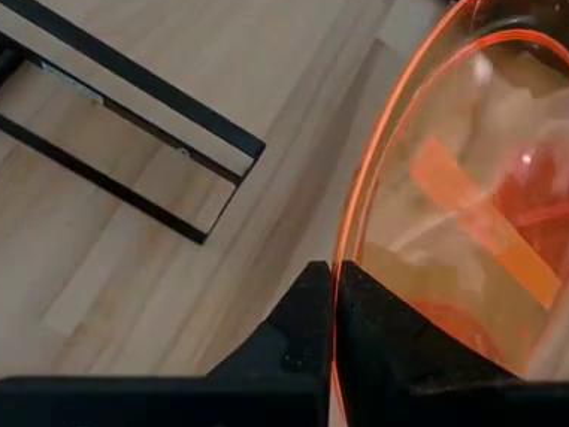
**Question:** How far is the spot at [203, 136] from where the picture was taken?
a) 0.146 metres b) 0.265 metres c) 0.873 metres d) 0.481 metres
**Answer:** b) 0.265 metres

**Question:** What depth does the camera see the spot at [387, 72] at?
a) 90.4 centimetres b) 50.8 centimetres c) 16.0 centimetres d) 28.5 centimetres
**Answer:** b) 50.8 centimetres

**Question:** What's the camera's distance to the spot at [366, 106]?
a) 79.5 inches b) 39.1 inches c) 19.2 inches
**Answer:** c) 19.2 inches

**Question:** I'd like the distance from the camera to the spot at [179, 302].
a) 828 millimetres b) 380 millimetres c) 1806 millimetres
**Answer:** b) 380 millimetres

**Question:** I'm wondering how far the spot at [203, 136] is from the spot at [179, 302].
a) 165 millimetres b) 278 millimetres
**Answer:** a) 165 millimetres

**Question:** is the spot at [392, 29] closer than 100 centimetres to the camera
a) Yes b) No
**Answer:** a) Yes

